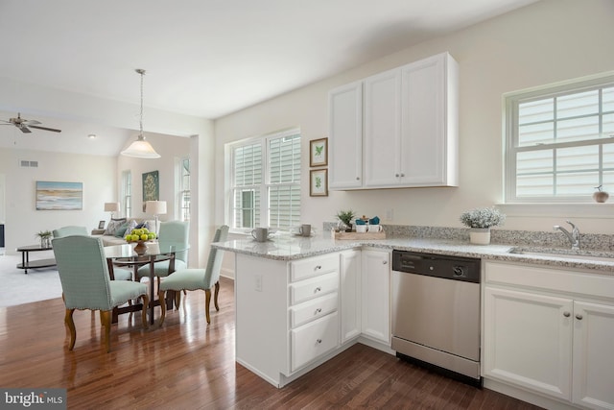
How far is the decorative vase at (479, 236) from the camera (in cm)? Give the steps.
Edges: (469, 236), (490, 236)
Real size ~ 16.6 cm
Size in pixels = 490 - 469 = 21 px
Focal length ~ 310 px
Distance from the camera = focal length * real size / size in pixels = 310 * 16.6 / 21 = 245.0 cm
